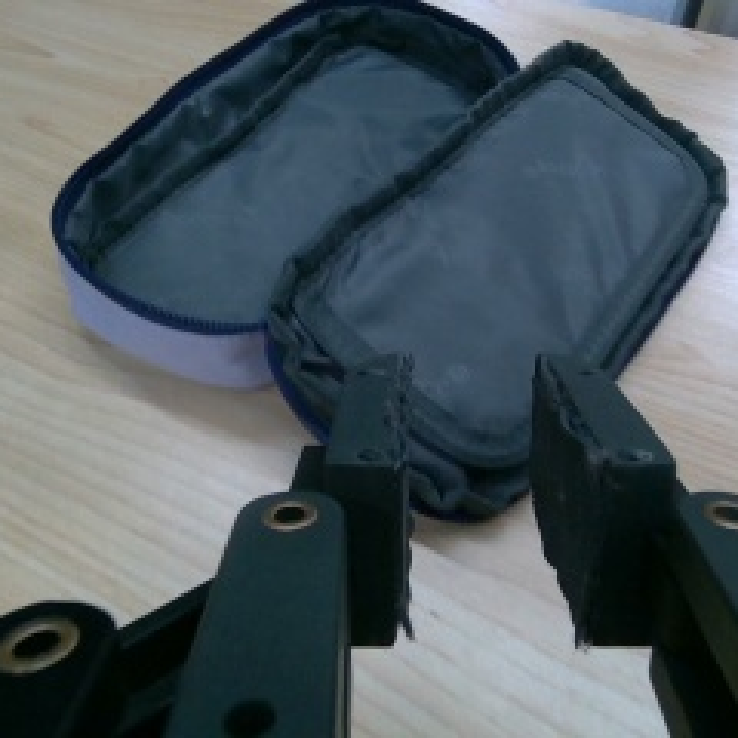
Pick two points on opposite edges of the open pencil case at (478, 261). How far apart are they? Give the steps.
Actual size ~ 10.0 cm
Endpoints: (388, 187), (616, 374)
Size in the image = sqrt((616 - 388)**2 + (374 - 187)**2) = 295 px
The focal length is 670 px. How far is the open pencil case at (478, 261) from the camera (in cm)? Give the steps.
Depth = focal length * actual size / size in the image = 670 * 10.0 / 295 = 22.7 cm
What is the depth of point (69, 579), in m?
0.197
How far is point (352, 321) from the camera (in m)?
0.212
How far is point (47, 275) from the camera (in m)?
0.274
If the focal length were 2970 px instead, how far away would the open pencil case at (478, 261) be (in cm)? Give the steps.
Depth = focal length * actual size / size in the image = 2970 * 10.0 / 295 = 100.7 cm
